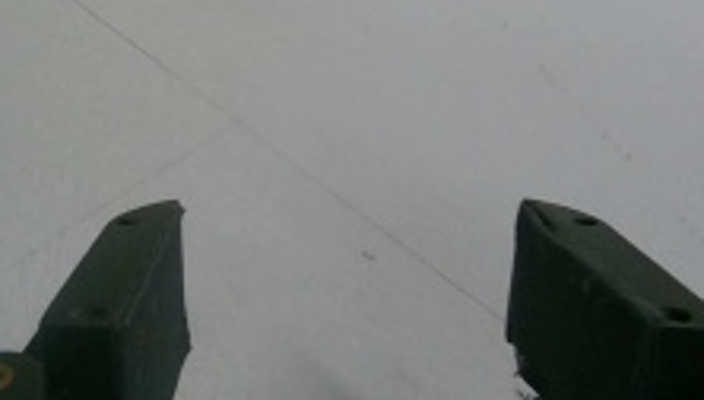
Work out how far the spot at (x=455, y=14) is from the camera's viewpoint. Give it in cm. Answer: approx. 23.6cm
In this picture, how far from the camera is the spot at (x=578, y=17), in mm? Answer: approx. 243mm
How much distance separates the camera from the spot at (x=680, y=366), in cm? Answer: approx. 7.2cm
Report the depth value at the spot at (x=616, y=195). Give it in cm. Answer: approx. 18.9cm
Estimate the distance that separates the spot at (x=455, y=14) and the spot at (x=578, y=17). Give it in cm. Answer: approx. 4.3cm
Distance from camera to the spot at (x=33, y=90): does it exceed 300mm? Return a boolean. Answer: false
